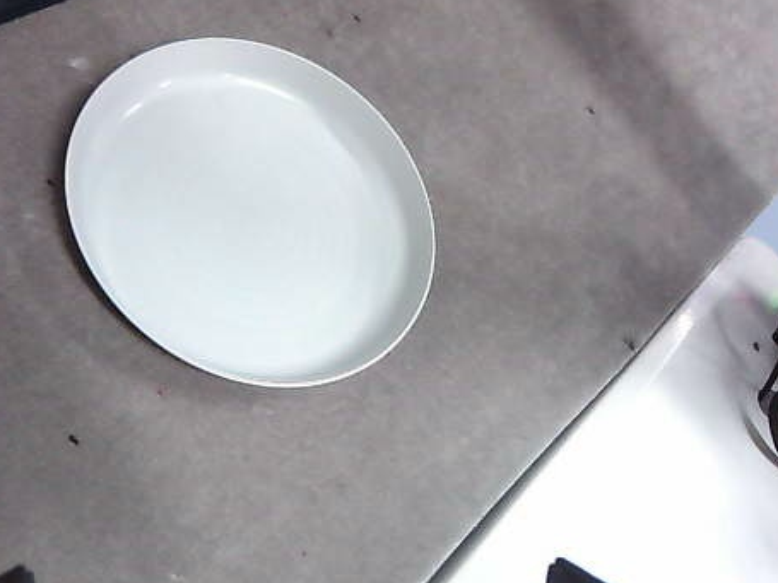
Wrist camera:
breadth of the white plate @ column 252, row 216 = 187 millimeters
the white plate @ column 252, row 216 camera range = 392 millimeters
